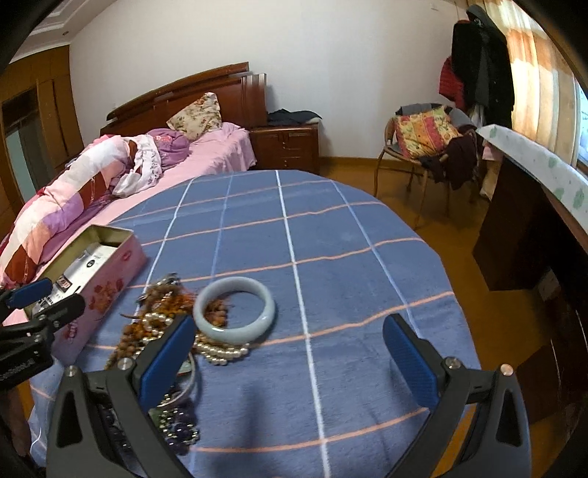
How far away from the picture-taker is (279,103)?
1714mm

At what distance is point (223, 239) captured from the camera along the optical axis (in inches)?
11.39

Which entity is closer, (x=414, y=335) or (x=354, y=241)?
(x=414, y=335)

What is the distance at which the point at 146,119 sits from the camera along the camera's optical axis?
5.323 ft

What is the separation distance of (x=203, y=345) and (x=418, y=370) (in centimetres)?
15.9

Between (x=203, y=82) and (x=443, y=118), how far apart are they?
6.230ft

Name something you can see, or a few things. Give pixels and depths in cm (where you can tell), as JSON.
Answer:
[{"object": "thin metal bangle", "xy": [191, 382]}, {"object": "pearl strand", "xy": [221, 351]}, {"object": "pale jade bangle", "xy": [234, 309]}, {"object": "pink-sheeted bed", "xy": [206, 154], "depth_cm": 120.3}, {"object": "patterned cushion", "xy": [426, 134], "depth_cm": 101.5}, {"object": "blue plaid cloth", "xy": [331, 228], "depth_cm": 28.0}]

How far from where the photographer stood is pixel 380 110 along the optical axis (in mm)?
1636

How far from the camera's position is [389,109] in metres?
1.615

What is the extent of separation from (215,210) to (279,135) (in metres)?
1.468

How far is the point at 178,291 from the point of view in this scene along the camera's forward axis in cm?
19.5

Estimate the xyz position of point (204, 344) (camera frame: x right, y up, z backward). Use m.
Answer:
(-0.068, -0.077, -0.168)

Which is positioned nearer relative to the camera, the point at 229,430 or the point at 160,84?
the point at 229,430

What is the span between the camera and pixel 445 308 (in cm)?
16.3

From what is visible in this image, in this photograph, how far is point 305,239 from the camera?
10.69 inches

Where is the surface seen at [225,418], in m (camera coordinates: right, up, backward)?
(-0.045, -0.121, -0.127)

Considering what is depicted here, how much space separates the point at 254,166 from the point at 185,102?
91.3 cm

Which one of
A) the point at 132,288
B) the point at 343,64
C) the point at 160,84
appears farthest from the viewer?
the point at 160,84
